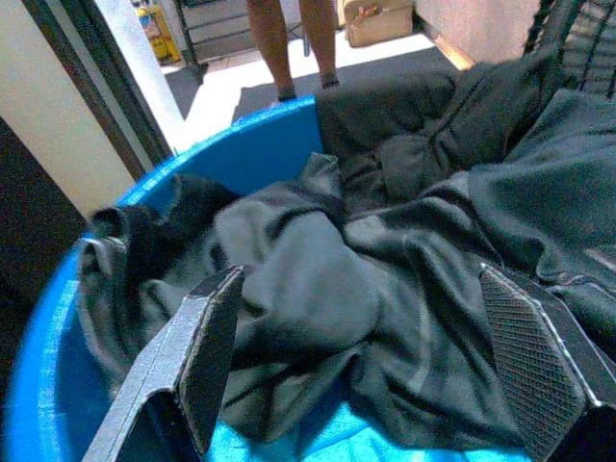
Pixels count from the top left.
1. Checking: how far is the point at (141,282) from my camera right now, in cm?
20.1 cm.
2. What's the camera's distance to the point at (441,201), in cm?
The camera is 19.4 cm from the point at (441,201).
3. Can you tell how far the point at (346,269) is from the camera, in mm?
The camera is 183 mm from the point at (346,269).
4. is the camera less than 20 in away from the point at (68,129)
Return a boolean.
False
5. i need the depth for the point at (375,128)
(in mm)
It's roughly 288 mm from the lens.
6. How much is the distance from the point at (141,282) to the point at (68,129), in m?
That's roughly 0.852 m.
